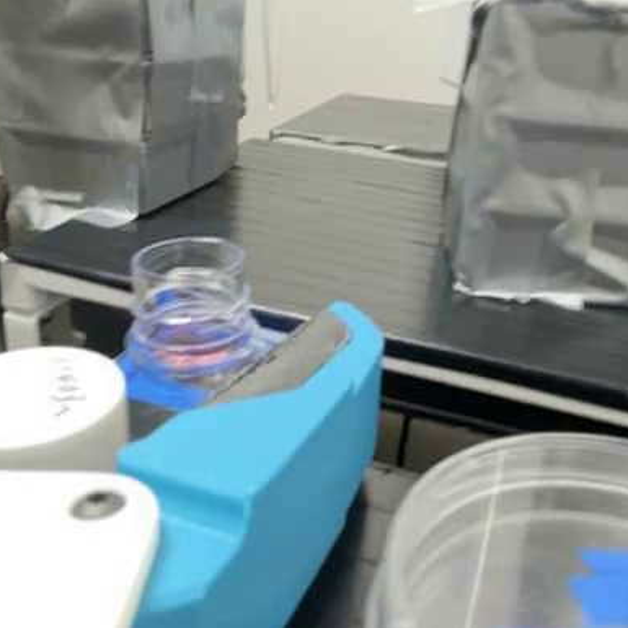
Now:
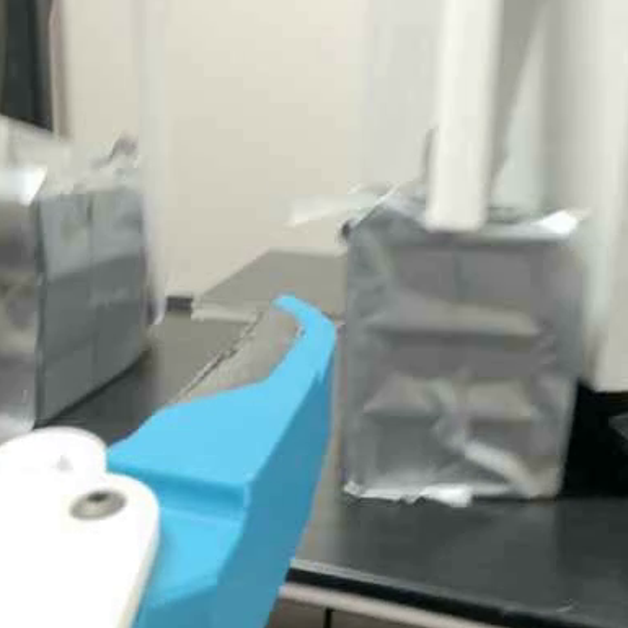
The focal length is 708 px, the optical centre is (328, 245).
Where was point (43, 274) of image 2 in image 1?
[148, 57]
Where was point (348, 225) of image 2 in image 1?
[485, 5]
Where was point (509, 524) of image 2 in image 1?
[627, 328]
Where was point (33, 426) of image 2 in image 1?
[136, 217]
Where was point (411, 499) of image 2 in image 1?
[523, 300]
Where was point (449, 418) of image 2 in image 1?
[573, 221]
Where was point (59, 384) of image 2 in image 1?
[159, 179]
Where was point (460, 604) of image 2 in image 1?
[584, 385]
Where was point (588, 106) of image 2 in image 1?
out of view
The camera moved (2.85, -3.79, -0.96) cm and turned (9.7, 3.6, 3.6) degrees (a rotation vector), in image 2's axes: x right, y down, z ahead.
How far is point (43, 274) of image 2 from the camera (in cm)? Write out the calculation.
Same point in image 1: (148, 57)
Lens distortion: small
Corrected for the turn = (148, 57) rotated by (-9.7, -3.6, -3.6) degrees = (98, 191)
Shift in y = 191 − 274 = -83 px
Pixels from centre = 191 − 245 = -54 px
Depth = (focal length × move down − pixels from centre × move ahead) ÷ shift = (708 × (-3.79) − (-54) × (-0.96)) ÷ (-83) = (-2683.32 − 51.84) ÷ (-83) = -2735.16 ÷ (-83) = 33.0 cm
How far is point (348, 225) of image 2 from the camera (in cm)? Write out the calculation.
Same point in image 1: (485, 5)
Lens distortion: small
Corrected for the turn = (485, 5) rotated by (-9.7, -3.6, -3.6) degrees = (422, 127)
Shift in y = 127 − 225 = -98 px
Pixels from centre = 127 − 245 = -118 px
Depth = (focal length × move down − pixels from centre × move ahead) ÷ shift = (708 × (-3.79) − (-118) × (-0.96)) ÷ (-98) = (-2683.32 − 113.28) ÷ (-98) = -2796.6 ÷ (-98) = 28.5 cm
